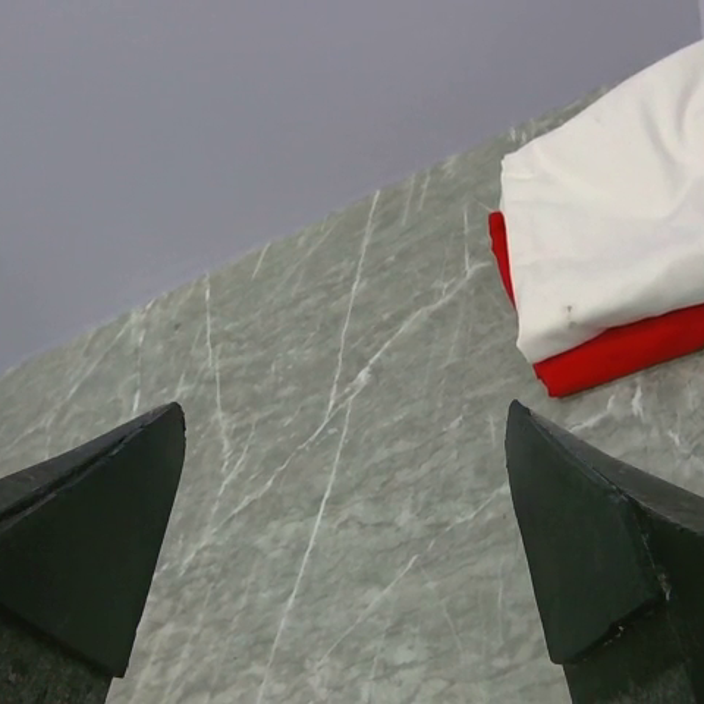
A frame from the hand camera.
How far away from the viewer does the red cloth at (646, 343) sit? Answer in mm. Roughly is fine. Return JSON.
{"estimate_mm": 366}
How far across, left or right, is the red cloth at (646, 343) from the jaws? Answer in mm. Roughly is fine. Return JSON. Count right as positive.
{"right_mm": 185}
